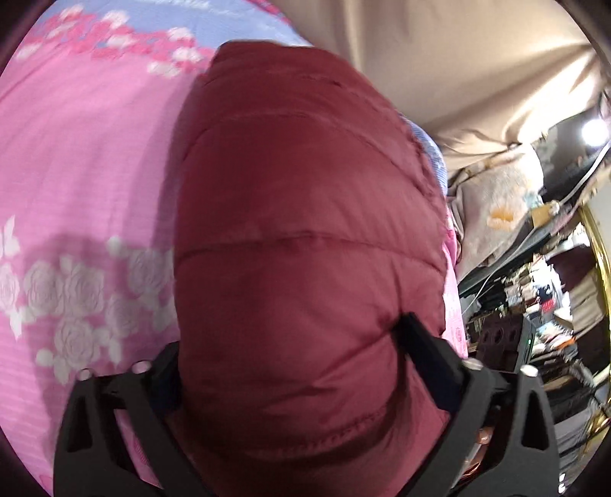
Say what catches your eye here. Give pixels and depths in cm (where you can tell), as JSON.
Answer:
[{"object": "beige curtain", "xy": [439, 57]}, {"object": "folded dark red quilted jacket", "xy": [305, 237]}, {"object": "pink floral bedspread", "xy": [84, 161]}, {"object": "floral cloth", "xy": [496, 214], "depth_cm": 60.8}]

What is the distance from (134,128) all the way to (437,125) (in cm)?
81.4

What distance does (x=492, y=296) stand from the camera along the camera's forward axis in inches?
138.07

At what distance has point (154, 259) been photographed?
0.108 metres

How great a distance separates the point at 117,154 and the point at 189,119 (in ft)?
0.238

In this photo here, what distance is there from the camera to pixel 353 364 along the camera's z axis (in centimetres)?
7.3

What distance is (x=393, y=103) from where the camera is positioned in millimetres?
577

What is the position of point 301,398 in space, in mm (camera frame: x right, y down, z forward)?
(-2, 46, 61)

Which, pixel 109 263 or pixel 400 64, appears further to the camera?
pixel 400 64

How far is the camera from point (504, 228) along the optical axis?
60.5 centimetres

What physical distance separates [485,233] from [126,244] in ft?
2.904

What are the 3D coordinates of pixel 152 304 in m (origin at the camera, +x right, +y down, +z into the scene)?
(-0.079, 0.029, 0.099)

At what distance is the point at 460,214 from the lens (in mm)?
688

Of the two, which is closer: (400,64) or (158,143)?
(158,143)

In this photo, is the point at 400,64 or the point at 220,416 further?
the point at 400,64

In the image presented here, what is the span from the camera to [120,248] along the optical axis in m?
0.094

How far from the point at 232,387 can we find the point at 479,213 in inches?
33.65

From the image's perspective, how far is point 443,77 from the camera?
0.444 m
